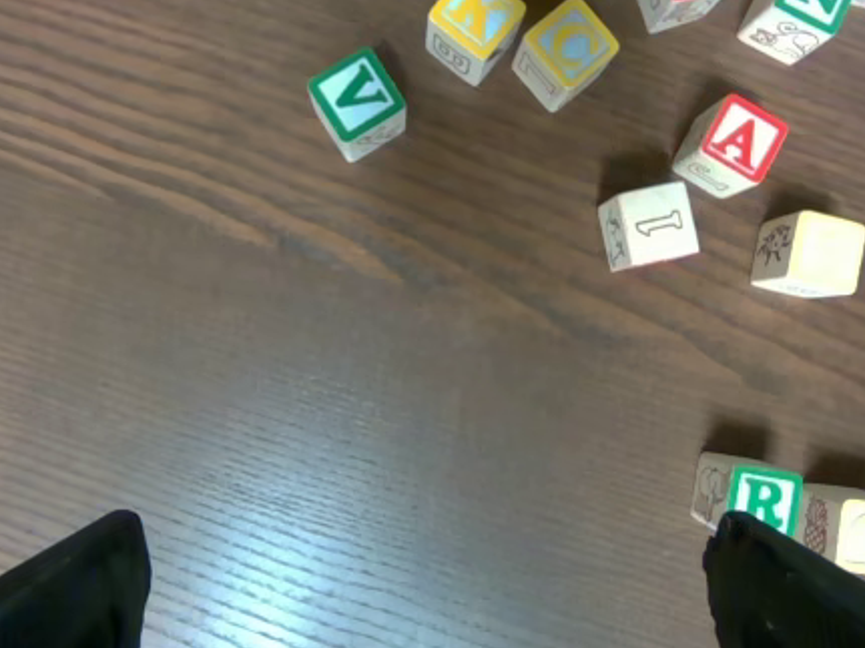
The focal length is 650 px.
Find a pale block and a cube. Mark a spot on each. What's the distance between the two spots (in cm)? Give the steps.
Pale block: at (647, 217), depth ≈ 26.4 cm
Cube: at (358, 99), depth ≈ 26.1 cm
Difference in the image plane ≈ 12.6 cm
Depth difference = 26.4 − 26.1 = 0.3 cm
Total distance = √(difference in the image plane² + depth difference²) = √(12.6² + 0.3²) = 12.6 cm
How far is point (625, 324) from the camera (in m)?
0.294
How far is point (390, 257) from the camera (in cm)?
29.1
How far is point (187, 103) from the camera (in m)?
0.289
